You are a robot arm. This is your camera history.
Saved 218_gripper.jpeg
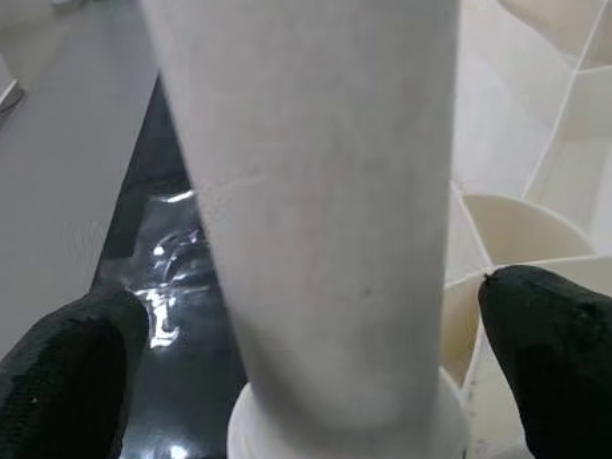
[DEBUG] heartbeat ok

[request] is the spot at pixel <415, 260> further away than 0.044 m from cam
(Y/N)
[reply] Y
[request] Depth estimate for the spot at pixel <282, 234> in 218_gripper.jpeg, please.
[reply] approximately 0.073 m
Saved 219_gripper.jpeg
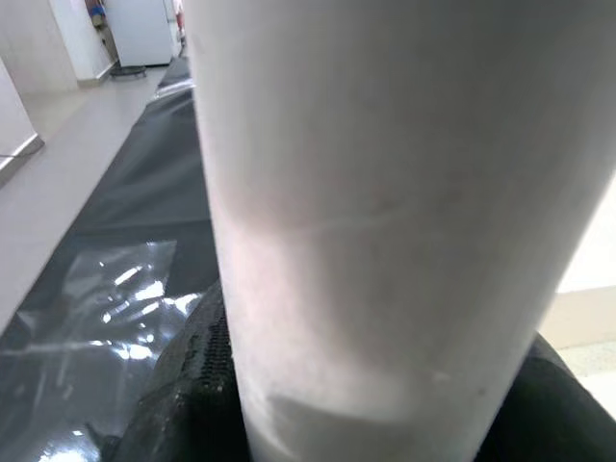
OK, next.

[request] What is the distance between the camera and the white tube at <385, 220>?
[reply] approximately 0.047 m
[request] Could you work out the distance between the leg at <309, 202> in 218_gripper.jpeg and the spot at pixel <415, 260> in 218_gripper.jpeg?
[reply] approximately 0.019 m
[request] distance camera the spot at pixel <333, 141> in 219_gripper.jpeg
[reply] approximately 0.044 m
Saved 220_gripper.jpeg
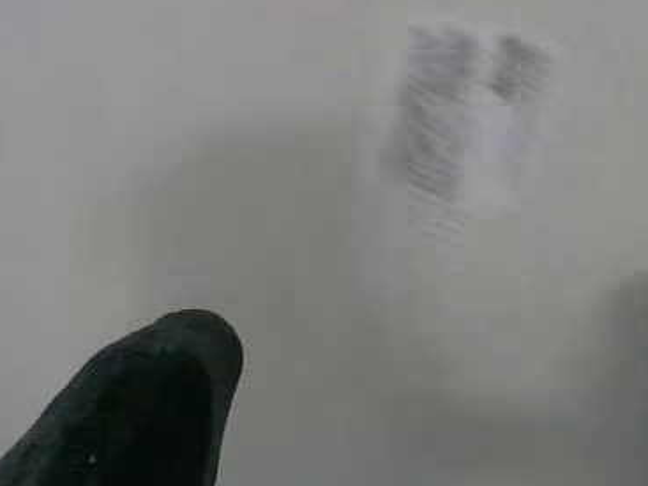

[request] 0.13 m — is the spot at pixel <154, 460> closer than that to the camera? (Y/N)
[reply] Y
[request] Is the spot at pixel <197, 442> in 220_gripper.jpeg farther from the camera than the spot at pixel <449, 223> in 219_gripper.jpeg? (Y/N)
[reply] Y
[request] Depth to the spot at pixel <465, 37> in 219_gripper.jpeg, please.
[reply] approximately 0.038 m
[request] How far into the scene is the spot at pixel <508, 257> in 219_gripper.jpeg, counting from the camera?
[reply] approximately 0.050 m
